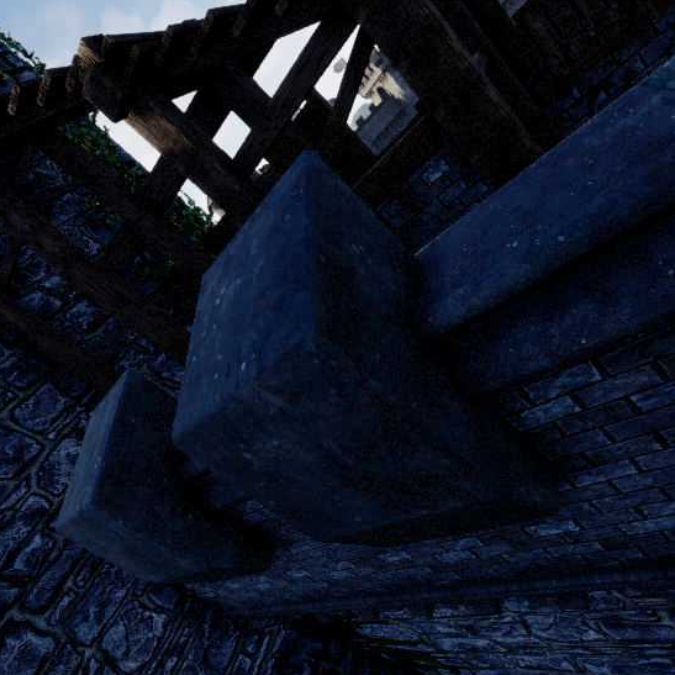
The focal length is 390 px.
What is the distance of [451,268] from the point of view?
7.02ft

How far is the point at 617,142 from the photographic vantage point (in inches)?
66.5

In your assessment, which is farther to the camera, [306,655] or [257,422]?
[306,655]

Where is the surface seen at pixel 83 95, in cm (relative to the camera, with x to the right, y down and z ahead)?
(-216, -206, 336)

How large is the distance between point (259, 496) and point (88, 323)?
6.51 m

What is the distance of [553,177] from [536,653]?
6.67 meters

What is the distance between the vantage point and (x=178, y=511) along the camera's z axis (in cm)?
371

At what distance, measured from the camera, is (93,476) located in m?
3.55

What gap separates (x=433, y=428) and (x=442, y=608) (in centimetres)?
514

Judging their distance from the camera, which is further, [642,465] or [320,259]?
[642,465]

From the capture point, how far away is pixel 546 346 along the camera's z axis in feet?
5.84

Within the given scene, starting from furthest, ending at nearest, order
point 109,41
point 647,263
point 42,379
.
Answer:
point 42,379 > point 109,41 > point 647,263

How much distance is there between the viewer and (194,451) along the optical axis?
7.45ft

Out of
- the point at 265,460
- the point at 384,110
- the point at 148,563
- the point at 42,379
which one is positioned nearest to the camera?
the point at 265,460

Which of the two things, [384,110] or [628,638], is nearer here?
[628,638]

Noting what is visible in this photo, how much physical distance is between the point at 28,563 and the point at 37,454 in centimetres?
148

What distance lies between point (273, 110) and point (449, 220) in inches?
125

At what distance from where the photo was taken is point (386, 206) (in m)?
5.70

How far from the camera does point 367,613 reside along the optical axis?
19.1 feet

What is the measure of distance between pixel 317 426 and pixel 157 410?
2.82 m

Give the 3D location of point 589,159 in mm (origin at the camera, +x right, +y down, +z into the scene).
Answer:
(1148, -811, 1777)

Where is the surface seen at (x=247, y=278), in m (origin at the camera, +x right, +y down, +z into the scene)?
(-0.51, -0.34, 2.23)

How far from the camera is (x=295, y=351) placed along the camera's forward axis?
1.56 m
